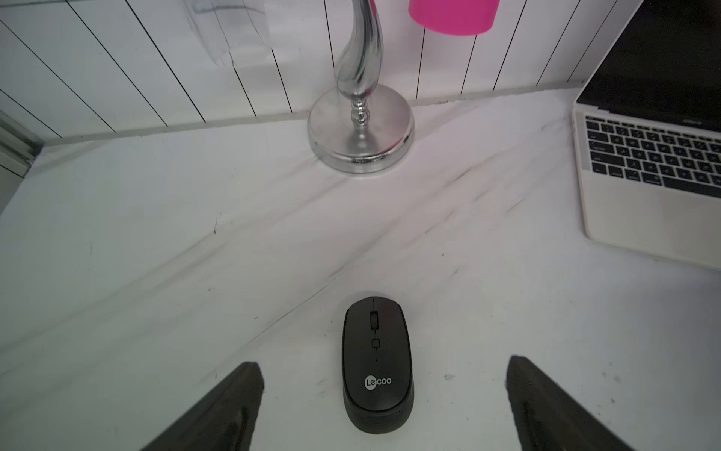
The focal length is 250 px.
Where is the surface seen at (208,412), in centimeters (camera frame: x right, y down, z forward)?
(-4.3, 4.7, 6.8)

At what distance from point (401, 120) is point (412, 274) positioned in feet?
0.643

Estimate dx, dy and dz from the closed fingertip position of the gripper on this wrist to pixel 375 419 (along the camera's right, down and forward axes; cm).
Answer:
(0.5, 8.2, 8.8)

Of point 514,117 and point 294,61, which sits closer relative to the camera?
point 294,61

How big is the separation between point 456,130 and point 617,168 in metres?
0.194

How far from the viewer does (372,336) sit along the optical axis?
8.21 inches

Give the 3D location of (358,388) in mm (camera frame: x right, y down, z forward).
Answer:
(-7, 113, 188)

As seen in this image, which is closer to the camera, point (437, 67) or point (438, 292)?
point (438, 292)

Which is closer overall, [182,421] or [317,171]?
[182,421]

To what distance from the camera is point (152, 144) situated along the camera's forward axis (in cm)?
34.1

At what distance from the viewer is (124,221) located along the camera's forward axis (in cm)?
28.9

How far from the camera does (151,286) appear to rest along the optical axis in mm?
255

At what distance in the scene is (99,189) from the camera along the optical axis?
30.9cm

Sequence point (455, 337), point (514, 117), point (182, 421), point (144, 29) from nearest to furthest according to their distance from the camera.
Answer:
point (182, 421)
point (455, 337)
point (144, 29)
point (514, 117)

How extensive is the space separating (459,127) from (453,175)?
0.081 m

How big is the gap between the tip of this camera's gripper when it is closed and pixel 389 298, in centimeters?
13.8

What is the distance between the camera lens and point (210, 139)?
13.63 inches

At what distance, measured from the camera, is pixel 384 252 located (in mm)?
269

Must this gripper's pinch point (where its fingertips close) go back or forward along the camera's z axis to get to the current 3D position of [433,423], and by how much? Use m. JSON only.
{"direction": "forward", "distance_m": 0.109}

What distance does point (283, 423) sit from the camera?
204 millimetres

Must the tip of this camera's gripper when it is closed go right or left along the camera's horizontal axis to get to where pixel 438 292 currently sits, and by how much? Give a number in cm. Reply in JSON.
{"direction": "right", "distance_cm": 6.8}

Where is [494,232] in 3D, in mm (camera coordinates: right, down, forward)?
(139, 7, 278)

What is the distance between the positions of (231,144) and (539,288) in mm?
401

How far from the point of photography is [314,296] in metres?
0.249

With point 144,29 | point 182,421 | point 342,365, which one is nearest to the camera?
point 182,421

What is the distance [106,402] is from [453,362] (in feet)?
0.971

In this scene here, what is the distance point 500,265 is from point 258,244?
25.7 cm
